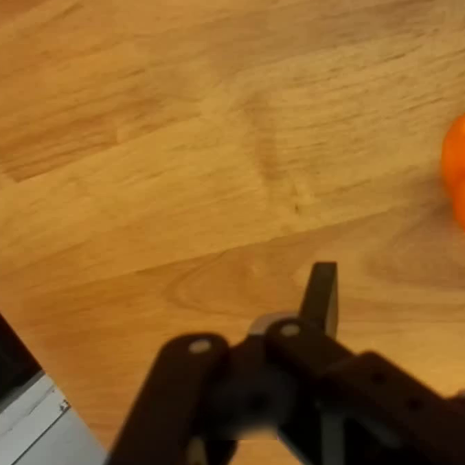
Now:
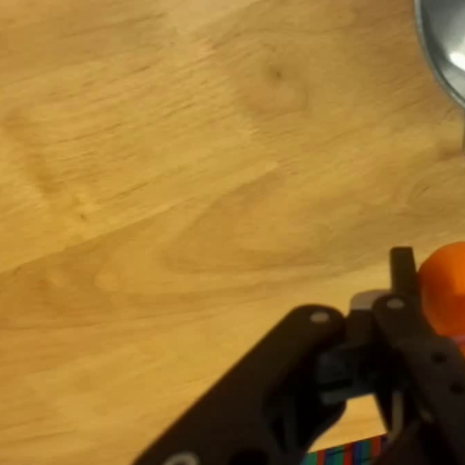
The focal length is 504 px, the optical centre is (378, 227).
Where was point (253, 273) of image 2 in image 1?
[460, 291]
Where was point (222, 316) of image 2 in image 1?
[414, 332]
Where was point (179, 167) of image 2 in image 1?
[408, 167]
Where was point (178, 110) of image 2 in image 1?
[424, 105]
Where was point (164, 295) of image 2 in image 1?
[358, 300]
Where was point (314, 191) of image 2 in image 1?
out of view
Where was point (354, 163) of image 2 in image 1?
out of view
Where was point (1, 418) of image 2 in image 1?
hidden
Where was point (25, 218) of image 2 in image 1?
[241, 203]
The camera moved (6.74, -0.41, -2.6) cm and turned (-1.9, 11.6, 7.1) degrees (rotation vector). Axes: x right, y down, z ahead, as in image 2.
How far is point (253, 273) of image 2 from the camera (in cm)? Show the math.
Match in image 1: (460, 291)
Lens distortion: small
Corrected for the turn = (460, 291) rotated by (1.9, -11.6, -7.1) degrees = (363, 269)
Parallax in x = 363 - 253 = 110 px
Pixels from centre = 363 - 378 = -15 px
Depth = (focal length · move right - pixels from centre · move ahead) / parallax = (504 · 6.74 - (-15) · (-2.6)) / 110 = (3396.96 - 39) / 110 = 3357.96 / 110 = 30.5 cm
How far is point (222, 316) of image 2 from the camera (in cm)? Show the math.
Match in image 1: (414, 332)
Lens distortion: small
Corrected for the turn = (414, 332) rotated by (1.9, -11.6, -7.1) degrees = (324, 316)
Parallax in x = 324 - 222 = 102 px
Pixels from centre = 324 - 378 = -54 px
Depth = (focal length · move right - pixels from centre · move ahead) / parallax = (504 · 6.74 - (-54) · (-2.6)) / 102 = (3396.96 - 140.4) / 102 = 3256.56 / 102 = 31.9 cm
